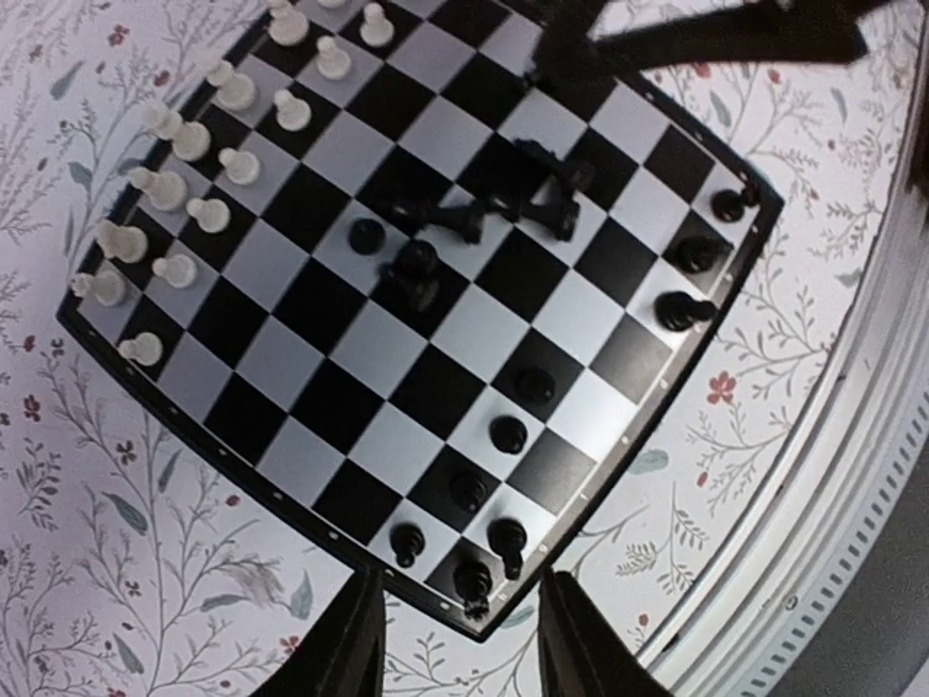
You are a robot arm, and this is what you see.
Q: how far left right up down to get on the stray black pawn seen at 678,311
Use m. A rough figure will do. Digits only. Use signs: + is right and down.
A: [+0.10, -0.01]
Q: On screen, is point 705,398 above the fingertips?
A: Yes
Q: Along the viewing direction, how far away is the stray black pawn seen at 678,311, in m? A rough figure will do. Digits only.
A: 0.21
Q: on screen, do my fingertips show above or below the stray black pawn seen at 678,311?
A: Below
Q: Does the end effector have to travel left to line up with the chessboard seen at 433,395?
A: Yes
